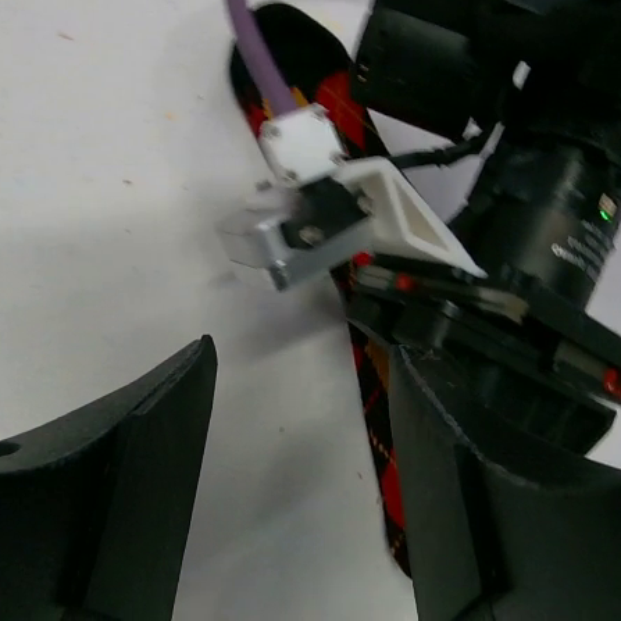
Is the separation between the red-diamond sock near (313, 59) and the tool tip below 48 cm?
Yes.
